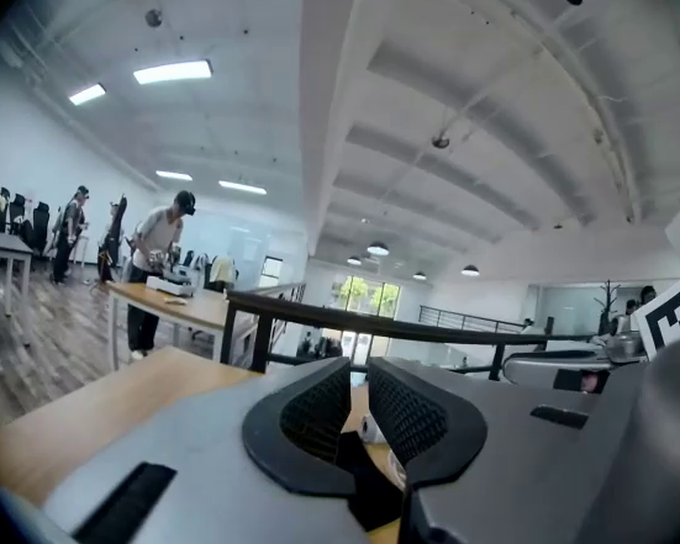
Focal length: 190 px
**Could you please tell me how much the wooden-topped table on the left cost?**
Sorry, the photo can't show that.

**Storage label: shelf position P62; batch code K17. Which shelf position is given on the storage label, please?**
P62

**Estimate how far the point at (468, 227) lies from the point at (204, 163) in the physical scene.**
Roughly 8.21 meters in a straight line.

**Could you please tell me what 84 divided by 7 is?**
It is 12.

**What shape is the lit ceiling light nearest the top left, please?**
A long rectangle.

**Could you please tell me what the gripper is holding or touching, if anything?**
The gripper doesn't appear to be holding anything, though a small white object is visible just beyond its jaws.

